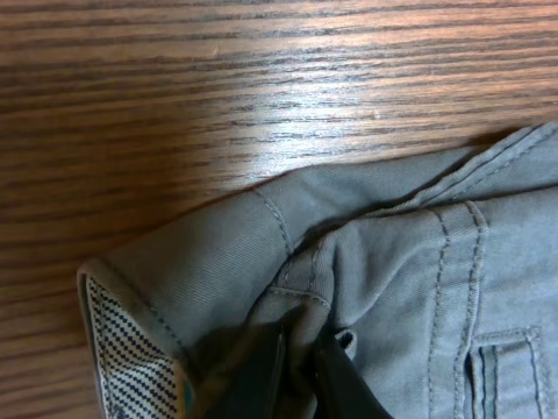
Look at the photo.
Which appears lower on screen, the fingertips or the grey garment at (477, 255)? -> The fingertips.
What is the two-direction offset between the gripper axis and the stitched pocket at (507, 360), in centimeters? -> Right: 6.5 centimeters, down: 2.1 centimeters.
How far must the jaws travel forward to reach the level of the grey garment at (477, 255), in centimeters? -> 2.0 centimeters.
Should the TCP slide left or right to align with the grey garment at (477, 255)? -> Right.
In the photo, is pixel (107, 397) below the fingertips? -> Yes.
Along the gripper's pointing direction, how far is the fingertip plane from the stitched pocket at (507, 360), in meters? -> 0.014 meters.
